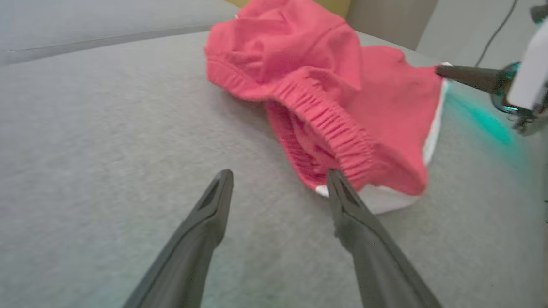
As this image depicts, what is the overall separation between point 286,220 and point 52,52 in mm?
482

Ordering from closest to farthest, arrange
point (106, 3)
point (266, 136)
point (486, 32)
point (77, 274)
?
1. point (77, 274)
2. point (266, 136)
3. point (106, 3)
4. point (486, 32)

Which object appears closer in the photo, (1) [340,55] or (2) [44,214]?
(2) [44,214]

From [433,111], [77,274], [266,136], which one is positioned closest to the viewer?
[77,274]

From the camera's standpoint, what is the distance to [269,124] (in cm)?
17.8

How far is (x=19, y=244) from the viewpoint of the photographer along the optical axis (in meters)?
0.094

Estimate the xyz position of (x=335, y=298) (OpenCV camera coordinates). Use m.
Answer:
(0.027, 0.065, 0.104)

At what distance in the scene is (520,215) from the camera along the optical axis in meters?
0.177

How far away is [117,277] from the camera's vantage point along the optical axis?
9.3 cm

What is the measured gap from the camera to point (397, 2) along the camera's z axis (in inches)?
27.58

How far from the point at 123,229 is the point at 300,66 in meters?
0.130

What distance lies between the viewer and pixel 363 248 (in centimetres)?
7.2

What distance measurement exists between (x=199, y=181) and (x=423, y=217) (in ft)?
0.458

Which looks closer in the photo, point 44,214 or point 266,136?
point 44,214

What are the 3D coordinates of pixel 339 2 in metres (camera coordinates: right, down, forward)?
(0.198, -0.459, 0.712)

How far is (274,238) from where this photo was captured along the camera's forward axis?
117mm

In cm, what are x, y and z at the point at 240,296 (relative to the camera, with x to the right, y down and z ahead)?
(-1.4, 5.9, 9.7)

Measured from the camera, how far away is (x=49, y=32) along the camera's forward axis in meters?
0.384

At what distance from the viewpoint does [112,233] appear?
105mm

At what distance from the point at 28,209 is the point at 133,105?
0.091 m

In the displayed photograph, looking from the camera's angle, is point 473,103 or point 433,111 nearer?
point 433,111

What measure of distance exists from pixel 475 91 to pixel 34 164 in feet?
1.575

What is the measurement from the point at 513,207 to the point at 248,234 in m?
0.217
